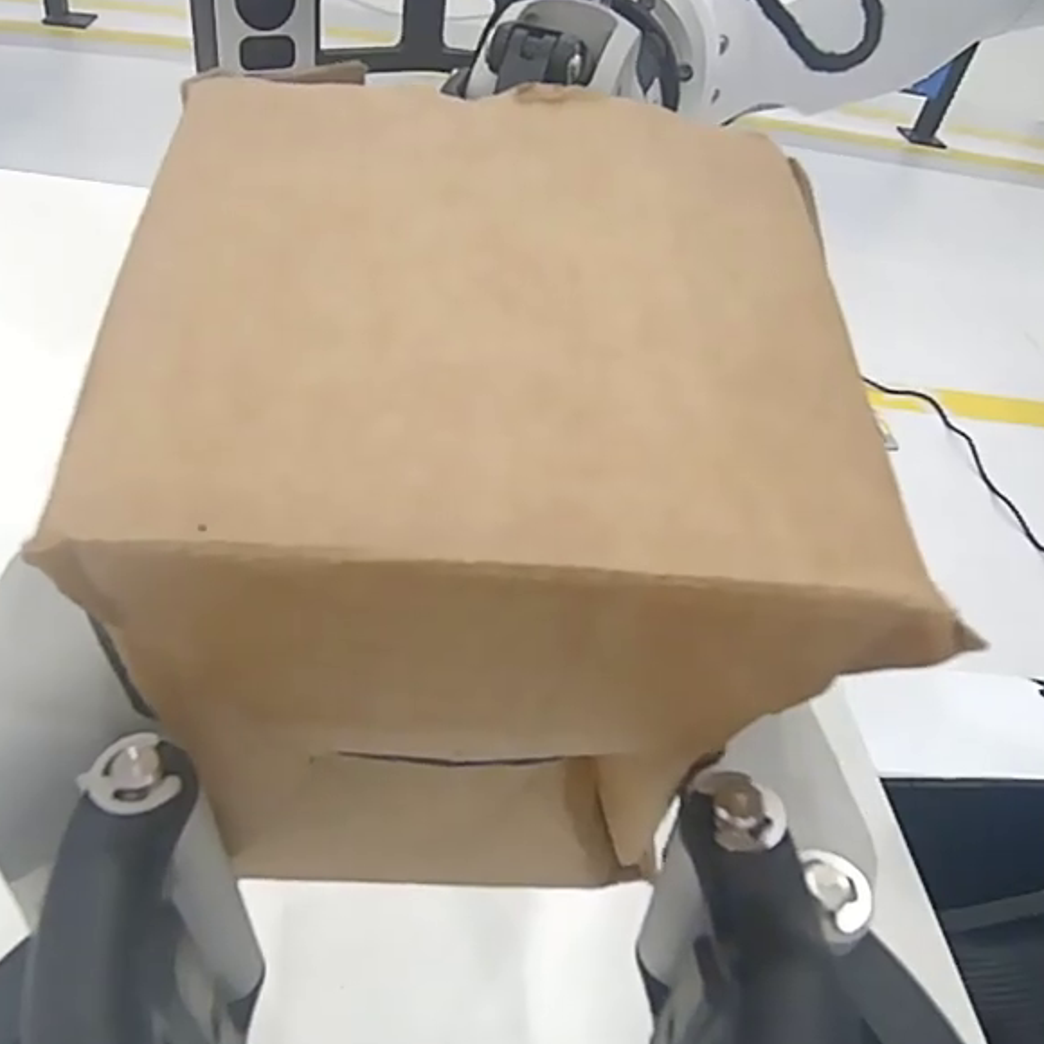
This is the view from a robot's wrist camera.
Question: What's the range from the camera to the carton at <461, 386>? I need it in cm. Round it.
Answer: That's 8 cm.

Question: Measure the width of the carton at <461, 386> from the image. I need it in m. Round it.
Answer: About 0.07 m, judging by the image.

